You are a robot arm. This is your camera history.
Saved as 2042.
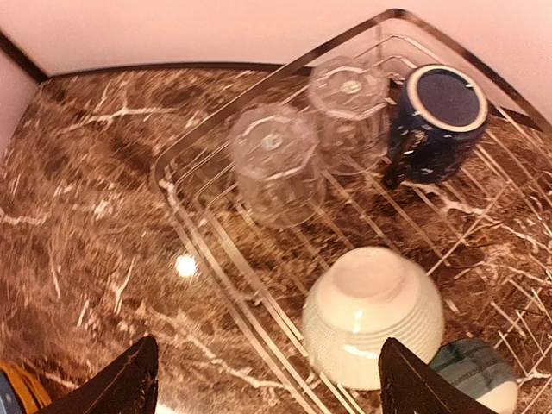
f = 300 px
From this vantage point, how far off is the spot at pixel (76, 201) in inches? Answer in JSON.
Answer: {"estimate_in": 14.7}
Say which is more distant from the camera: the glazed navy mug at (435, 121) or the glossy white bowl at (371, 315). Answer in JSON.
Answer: {"estimate": "glazed navy mug"}
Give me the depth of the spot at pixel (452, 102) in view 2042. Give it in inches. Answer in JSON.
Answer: {"estimate_in": 7.8}
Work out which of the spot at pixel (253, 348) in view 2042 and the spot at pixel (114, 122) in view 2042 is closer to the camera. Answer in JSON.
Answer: {"estimate": "spot at pixel (253, 348) in view 2042"}
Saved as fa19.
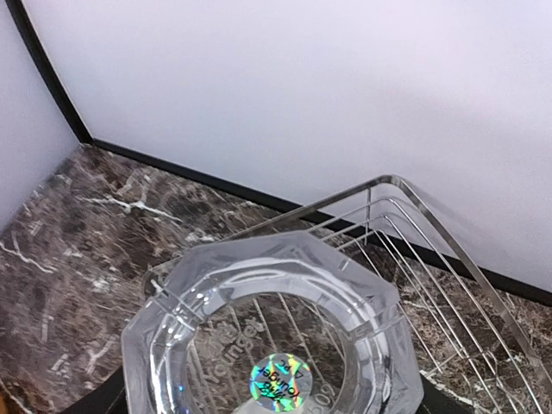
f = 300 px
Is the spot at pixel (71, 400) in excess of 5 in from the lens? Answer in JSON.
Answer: {"estimate": true}
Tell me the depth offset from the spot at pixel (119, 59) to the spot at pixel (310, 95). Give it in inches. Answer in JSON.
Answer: {"estimate_in": -4.1}
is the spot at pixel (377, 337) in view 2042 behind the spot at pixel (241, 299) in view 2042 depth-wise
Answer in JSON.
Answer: {"estimate": false}
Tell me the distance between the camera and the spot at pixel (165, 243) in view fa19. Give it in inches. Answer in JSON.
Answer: {"estimate_in": 17.3}
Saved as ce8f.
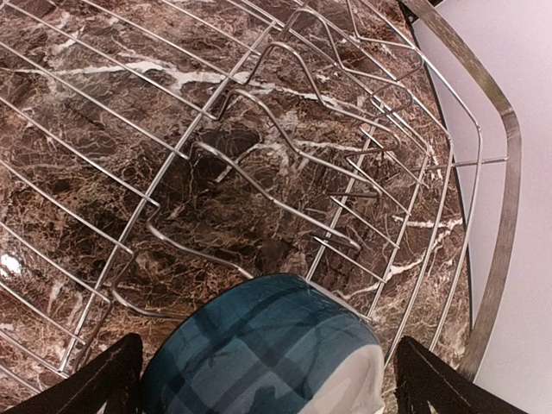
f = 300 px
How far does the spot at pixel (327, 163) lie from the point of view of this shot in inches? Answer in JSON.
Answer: {"estimate_in": 8.9}
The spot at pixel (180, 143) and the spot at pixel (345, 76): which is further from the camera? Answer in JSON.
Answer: {"estimate": "spot at pixel (345, 76)"}
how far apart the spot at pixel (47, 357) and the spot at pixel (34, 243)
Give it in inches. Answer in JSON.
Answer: {"estimate_in": 3.0}
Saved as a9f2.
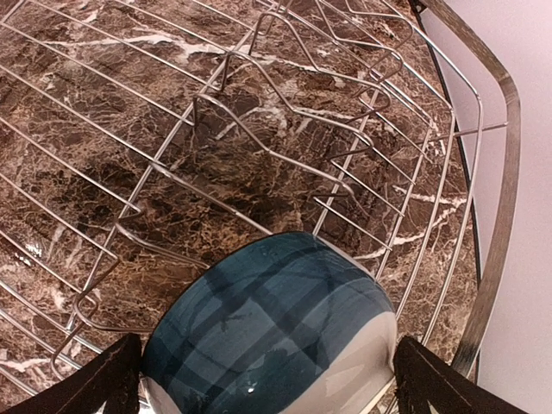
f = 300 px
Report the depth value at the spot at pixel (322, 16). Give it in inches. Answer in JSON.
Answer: {"estimate_in": 9.7}
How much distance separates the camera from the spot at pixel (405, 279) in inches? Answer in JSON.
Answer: {"estimate_in": 9.4}
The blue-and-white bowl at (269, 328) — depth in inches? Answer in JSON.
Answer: {"estimate_in": 2.7}
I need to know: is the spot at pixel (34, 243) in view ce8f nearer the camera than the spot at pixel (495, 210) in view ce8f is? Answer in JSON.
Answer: {"estimate": true}
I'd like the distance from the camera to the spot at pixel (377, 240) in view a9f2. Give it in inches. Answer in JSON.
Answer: {"estimate_in": 9.2}
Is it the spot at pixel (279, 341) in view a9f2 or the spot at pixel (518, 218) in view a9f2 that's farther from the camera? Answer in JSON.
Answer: {"estimate": "spot at pixel (518, 218) in view a9f2"}
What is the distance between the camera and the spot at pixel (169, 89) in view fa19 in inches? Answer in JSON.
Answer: {"estimate_in": 16.2}
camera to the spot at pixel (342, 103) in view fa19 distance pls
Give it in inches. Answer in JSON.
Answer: {"estimate_in": 11.6}
